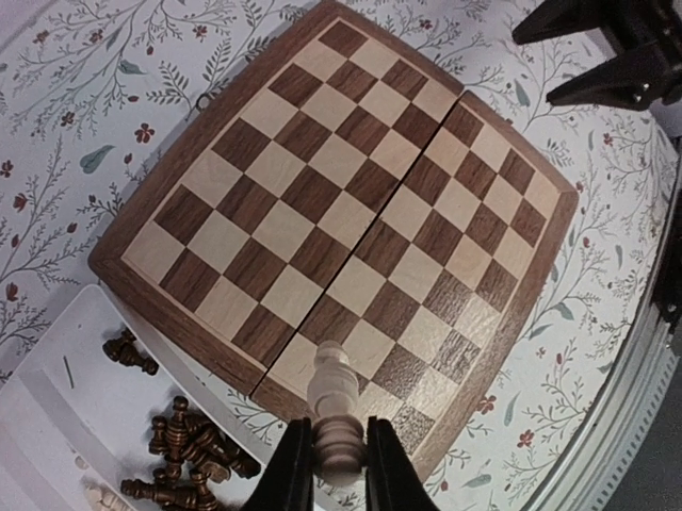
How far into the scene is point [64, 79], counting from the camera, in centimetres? 23.8 cm
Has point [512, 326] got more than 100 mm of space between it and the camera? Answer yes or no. yes
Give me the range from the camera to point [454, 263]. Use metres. 0.247 m
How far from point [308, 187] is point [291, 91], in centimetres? 7.6 cm
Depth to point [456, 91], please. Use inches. 10.5 in
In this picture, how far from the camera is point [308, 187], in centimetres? 23.6 cm
